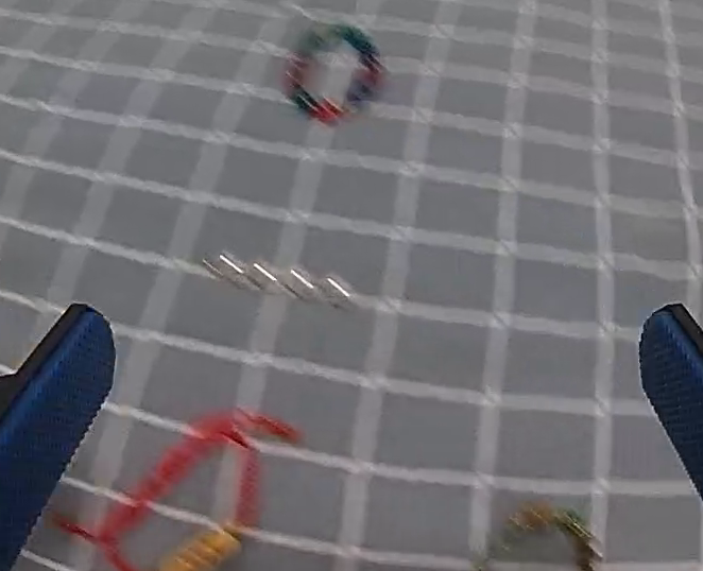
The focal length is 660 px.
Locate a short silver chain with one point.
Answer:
(277,281)

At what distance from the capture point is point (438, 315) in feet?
0.936

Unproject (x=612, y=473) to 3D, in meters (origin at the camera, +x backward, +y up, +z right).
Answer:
(-0.251, -0.083, 0.105)

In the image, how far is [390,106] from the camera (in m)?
0.338

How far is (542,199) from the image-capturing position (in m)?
0.312

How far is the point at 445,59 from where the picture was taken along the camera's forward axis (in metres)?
0.356

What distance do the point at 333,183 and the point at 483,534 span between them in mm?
176

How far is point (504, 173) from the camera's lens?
31.9 cm

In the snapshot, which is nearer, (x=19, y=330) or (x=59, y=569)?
(x=59, y=569)

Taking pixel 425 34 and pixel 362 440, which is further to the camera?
pixel 425 34

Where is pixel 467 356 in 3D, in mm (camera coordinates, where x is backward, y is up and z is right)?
(-278, -31, 49)

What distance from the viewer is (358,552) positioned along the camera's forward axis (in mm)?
238

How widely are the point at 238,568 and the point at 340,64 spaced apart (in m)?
0.266

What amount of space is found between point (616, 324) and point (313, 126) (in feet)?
0.590

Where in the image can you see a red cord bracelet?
(198, 488)

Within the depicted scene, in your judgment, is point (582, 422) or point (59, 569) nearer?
point (59, 569)

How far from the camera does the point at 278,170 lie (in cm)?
31.7

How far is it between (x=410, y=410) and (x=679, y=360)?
178 millimetres

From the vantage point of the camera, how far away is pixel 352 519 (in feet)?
0.801

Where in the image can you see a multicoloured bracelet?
[332,74]
